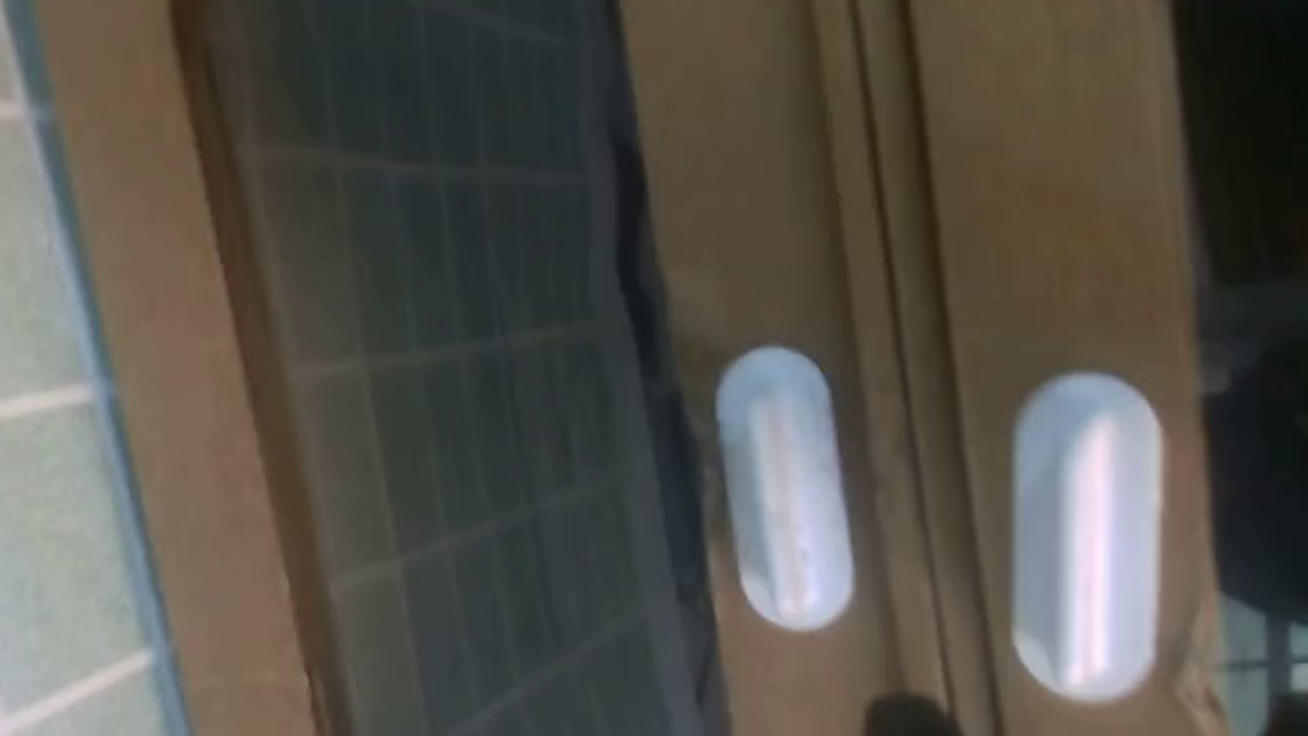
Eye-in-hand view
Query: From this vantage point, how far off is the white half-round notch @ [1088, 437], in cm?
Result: Approx. 17.6 centimeters
